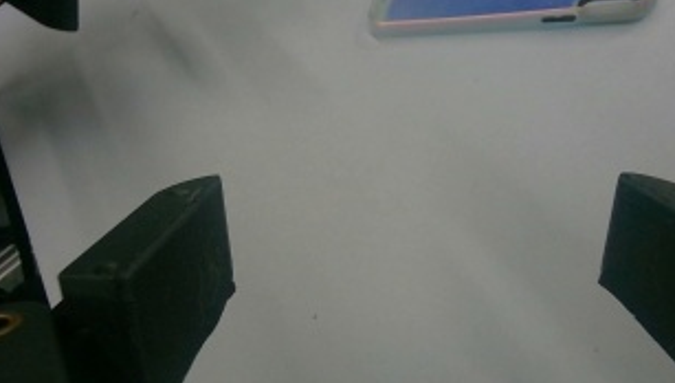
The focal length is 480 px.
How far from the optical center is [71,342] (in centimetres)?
7.2

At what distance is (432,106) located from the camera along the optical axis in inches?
9.32

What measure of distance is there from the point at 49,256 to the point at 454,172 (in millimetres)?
237

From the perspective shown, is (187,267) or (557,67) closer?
(187,267)

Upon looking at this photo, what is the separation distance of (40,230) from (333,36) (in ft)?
0.697

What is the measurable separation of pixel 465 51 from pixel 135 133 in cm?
20.9

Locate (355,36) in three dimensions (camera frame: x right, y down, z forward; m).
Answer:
(0.011, -0.090, 0.283)

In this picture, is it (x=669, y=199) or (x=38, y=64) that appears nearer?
(x=669, y=199)

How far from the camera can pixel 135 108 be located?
0.329 metres

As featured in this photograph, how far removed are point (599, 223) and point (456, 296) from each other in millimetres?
63

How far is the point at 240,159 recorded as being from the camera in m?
0.269

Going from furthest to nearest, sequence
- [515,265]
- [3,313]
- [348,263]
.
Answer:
[348,263] → [515,265] → [3,313]

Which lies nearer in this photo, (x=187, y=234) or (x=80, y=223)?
(x=187, y=234)

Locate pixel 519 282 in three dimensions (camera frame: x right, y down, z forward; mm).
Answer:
(72, 36, 179)

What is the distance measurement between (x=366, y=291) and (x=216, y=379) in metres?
0.077

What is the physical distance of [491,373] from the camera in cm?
16.8

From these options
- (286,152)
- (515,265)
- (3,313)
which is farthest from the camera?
(286,152)

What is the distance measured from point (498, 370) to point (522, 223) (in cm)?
6.0

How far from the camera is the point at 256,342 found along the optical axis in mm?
212

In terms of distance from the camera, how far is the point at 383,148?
0.775 ft

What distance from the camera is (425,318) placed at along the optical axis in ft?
0.615

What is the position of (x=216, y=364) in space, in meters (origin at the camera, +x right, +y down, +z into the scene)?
(-0.053, 0.077, 0.215)

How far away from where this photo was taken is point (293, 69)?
0.289 metres
